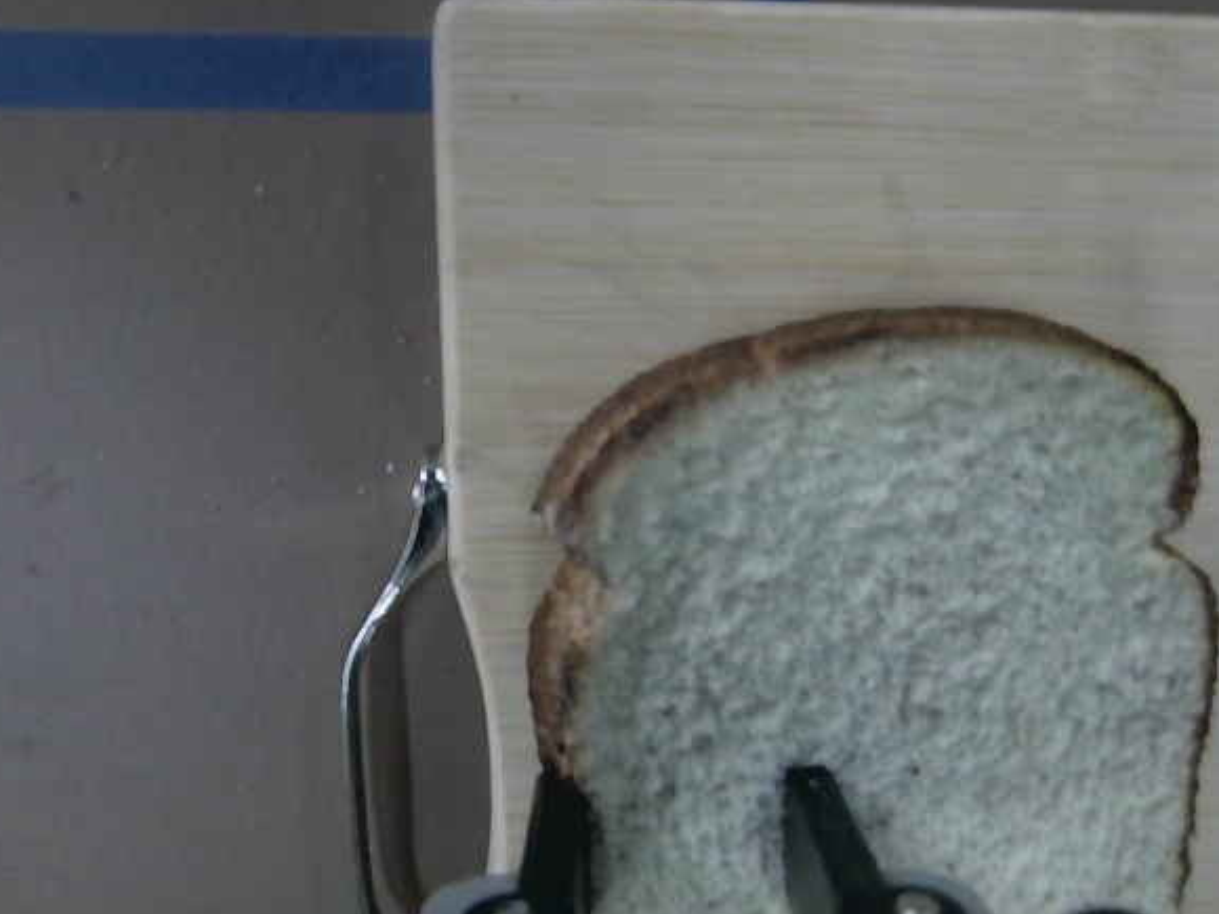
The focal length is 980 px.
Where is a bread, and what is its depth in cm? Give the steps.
Location: (866, 551)
Edge pixels: (531, 676), (1214, 604)
Apparent size = √((1214 - 531)² + (676 - 604)²) = 687 px
Real size ≈ 10.1 cm
Distance = focal length · real size / apparent size = 980 · 10.1 / 687 = 14.4 cm
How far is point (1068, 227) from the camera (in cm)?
14.0
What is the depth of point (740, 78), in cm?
13.1
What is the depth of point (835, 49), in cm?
13.1
